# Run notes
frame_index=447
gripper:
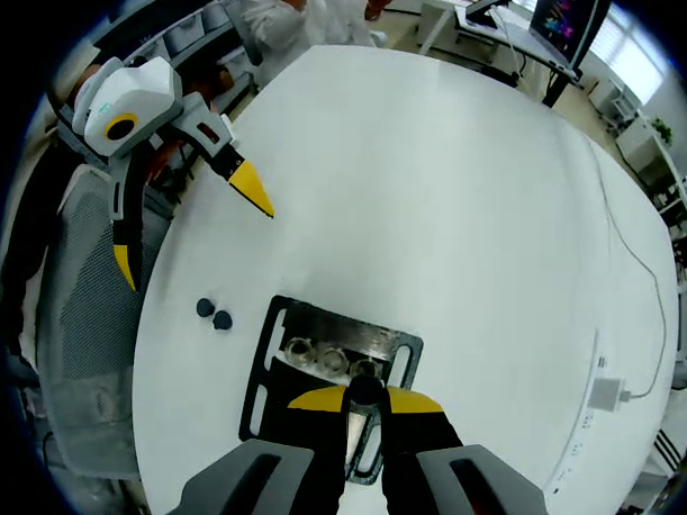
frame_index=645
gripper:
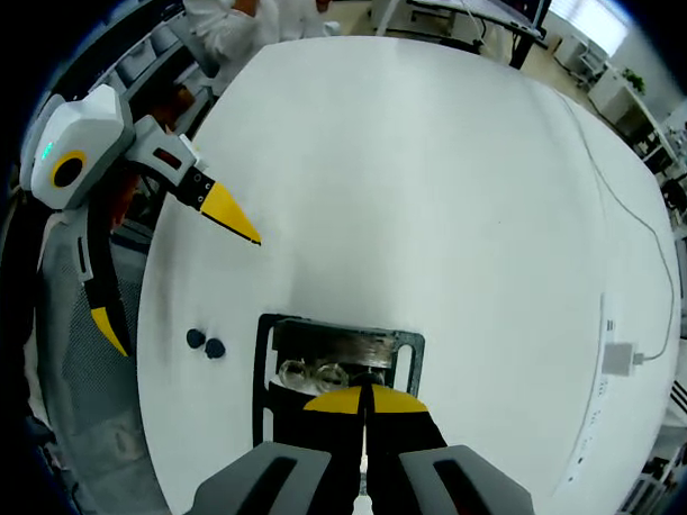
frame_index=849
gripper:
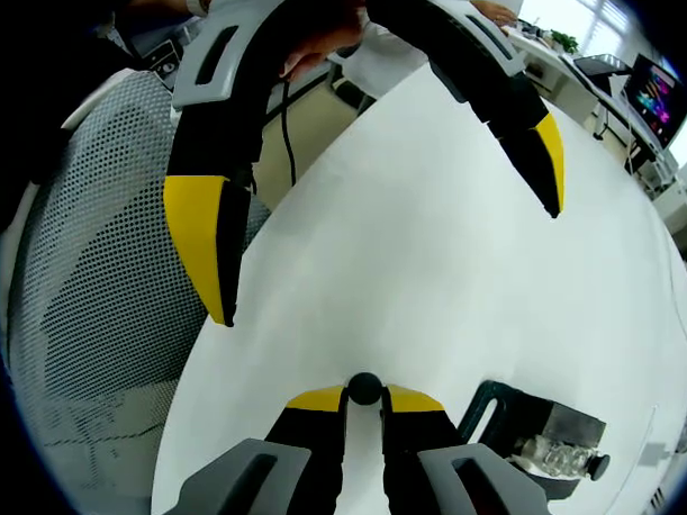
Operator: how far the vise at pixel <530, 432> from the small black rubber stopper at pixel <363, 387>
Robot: 10.1 cm
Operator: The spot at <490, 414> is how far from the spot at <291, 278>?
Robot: 15.5 cm
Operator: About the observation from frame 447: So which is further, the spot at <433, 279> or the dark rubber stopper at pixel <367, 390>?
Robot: the spot at <433, 279>
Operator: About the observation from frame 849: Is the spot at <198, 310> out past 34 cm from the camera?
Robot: nope
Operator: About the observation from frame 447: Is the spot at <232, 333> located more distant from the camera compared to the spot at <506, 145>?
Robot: nope
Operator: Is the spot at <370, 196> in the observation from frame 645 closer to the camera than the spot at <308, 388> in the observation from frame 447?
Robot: nope
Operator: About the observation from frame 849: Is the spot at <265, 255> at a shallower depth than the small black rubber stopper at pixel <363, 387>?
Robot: nope
